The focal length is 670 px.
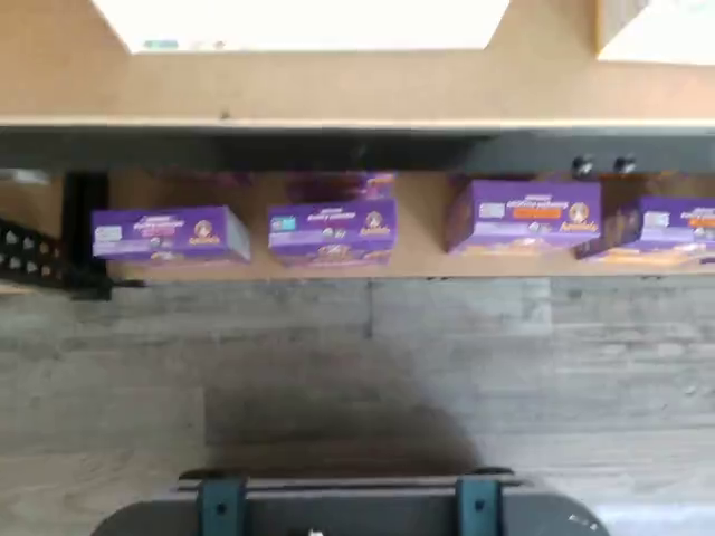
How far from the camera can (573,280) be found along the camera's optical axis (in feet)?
3.267

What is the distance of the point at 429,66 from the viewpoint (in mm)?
273

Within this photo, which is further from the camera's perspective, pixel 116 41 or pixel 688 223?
pixel 688 223

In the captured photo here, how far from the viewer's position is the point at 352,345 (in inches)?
38.75

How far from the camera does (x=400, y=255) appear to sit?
0.925 metres

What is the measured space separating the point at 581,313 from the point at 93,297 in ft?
2.302

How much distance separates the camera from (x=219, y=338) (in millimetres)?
981

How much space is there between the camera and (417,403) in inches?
38.50

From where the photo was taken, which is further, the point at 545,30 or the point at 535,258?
the point at 535,258

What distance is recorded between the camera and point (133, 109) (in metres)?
0.269

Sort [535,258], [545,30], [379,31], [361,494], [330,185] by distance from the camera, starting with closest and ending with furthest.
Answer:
[379,31]
[545,30]
[361,494]
[330,185]
[535,258]

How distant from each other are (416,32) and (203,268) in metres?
0.696

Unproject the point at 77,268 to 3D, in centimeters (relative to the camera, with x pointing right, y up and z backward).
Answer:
(-35.5, 1.4, -83.0)

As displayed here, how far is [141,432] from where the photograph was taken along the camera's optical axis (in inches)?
38.08

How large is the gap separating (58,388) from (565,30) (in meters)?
0.906

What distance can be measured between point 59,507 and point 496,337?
26.28 inches

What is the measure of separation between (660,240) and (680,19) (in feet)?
1.759

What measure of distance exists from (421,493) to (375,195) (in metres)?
0.394

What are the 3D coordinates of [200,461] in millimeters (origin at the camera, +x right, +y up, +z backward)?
(-237, -259, -964)

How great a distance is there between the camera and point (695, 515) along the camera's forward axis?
3.192ft

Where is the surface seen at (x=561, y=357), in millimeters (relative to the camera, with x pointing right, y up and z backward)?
(284, -113, -987)

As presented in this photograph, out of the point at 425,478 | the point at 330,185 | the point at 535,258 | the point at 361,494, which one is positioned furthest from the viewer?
the point at 535,258

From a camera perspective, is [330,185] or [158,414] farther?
[158,414]
